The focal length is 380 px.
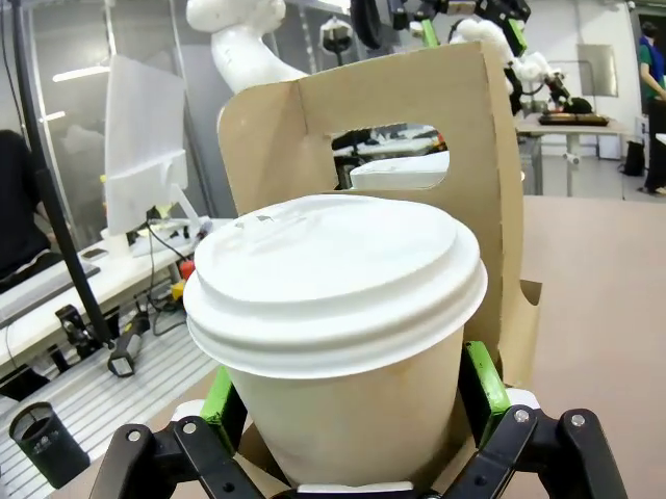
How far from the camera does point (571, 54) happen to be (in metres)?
3.910

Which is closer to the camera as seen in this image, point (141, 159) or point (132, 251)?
point (141, 159)

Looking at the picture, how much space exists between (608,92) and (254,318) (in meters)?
5.762

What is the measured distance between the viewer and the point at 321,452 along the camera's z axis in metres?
0.084

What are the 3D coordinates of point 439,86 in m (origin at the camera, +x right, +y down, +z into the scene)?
(0.036, -0.058, 0.114)

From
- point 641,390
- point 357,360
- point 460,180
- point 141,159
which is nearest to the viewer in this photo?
point 357,360

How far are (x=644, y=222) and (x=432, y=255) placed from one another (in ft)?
1.934

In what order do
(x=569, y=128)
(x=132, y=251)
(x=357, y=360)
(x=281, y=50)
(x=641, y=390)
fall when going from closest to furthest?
(x=357, y=360) < (x=641, y=390) < (x=132, y=251) < (x=569, y=128) < (x=281, y=50)

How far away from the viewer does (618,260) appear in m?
0.369

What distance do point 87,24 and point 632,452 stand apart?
3.664 m

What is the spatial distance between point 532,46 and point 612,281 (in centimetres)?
548.8

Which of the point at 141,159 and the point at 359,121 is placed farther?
the point at 141,159

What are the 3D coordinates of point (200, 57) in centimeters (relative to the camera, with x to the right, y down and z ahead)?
(-127.1, -193.5, 313.5)

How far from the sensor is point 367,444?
82mm

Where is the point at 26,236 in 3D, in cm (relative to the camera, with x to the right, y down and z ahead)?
(-109.8, -8.1, 104.1)

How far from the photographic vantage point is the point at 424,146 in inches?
81.57

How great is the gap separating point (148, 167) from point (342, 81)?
78.2 cm

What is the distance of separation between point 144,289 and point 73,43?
9.272 feet

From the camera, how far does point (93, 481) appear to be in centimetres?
21.9

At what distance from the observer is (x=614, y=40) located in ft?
11.272

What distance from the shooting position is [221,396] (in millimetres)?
103

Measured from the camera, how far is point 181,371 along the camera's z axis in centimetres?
59.4

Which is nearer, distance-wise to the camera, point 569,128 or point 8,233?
point 8,233
